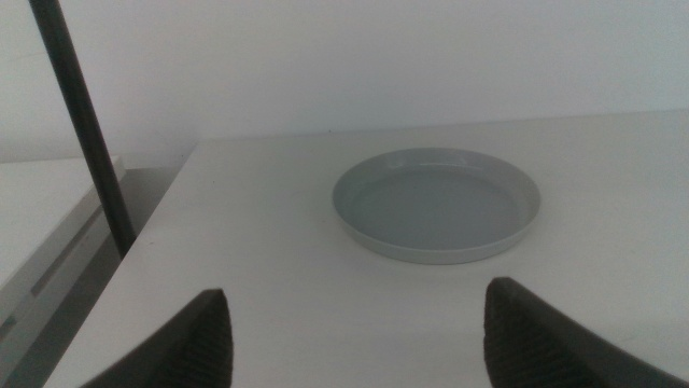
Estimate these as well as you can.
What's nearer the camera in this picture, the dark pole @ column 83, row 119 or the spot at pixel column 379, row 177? the dark pole @ column 83, row 119
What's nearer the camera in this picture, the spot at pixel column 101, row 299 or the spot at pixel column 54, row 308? the spot at pixel column 101, row 299
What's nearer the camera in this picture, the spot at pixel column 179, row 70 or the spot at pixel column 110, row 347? the spot at pixel column 110, row 347
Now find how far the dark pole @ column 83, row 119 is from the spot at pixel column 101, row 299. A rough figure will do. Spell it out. six inches
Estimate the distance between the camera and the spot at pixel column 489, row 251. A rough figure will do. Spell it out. fifteen inches
